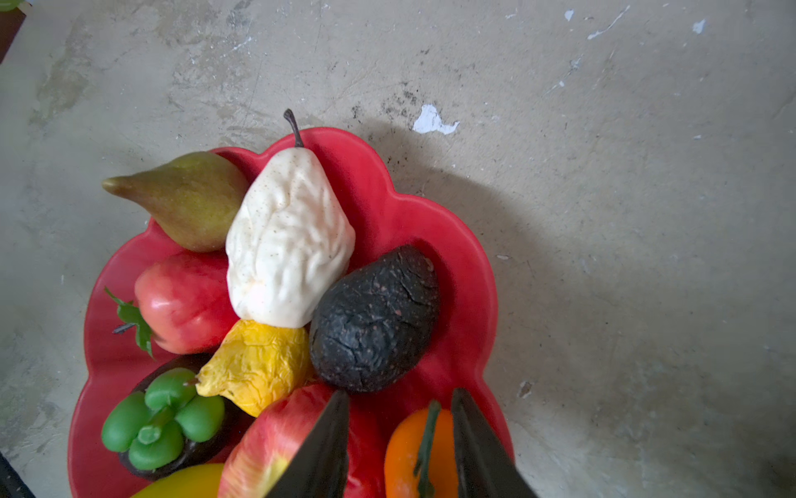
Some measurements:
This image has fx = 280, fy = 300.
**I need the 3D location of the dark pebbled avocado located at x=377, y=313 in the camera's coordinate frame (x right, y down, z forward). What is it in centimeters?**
[-0.9, 2.8, 12.6]

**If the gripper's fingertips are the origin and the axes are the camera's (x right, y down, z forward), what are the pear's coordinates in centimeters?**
[-10.5, -7.7, 5.0]

